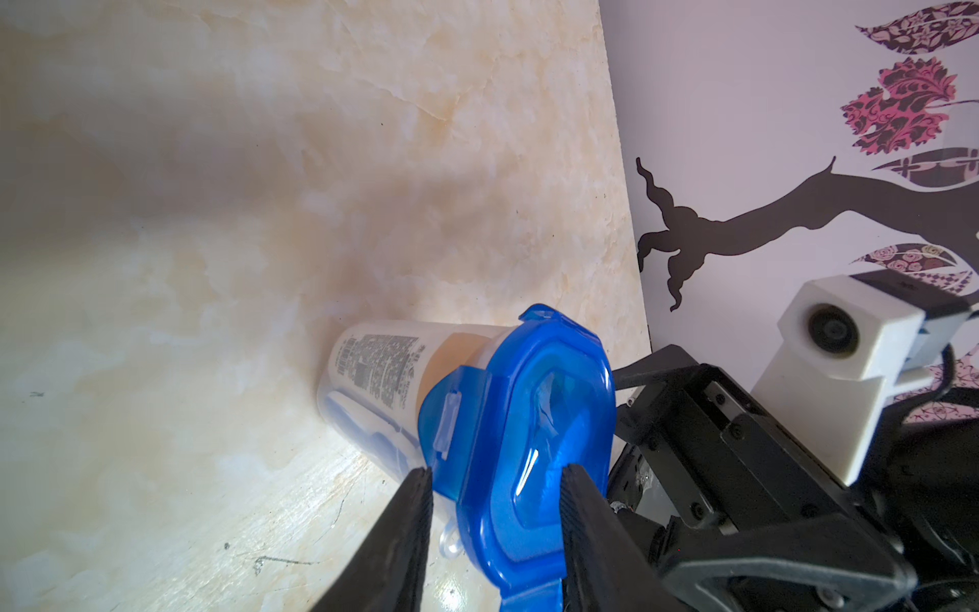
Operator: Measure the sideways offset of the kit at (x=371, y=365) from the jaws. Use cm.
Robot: 5.7 cm left.
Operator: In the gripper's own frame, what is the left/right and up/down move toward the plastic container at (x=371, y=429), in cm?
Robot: 5.4 cm left, 3.0 cm down.
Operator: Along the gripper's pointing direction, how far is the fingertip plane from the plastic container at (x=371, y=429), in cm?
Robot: 4.7 cm.
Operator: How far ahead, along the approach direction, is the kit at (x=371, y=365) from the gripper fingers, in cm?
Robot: 6.6 cm.
